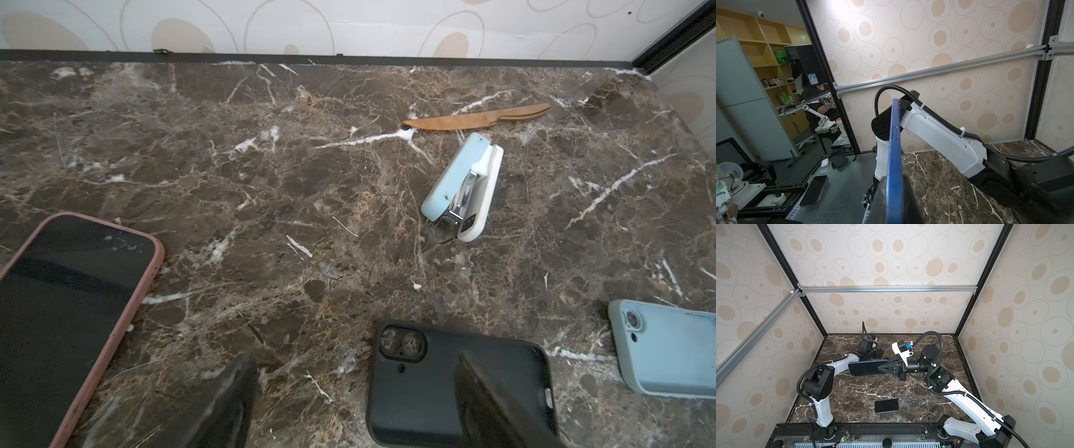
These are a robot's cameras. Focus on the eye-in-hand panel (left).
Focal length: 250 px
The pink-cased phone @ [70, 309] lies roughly 18.5 centimetres from the fingertips.
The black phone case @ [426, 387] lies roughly 12.2 centimetres from the fingertips.
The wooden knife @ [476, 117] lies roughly 29.8 centimetres from the fingertips.
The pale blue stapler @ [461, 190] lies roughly 18.4 centimetres from the fingertips.
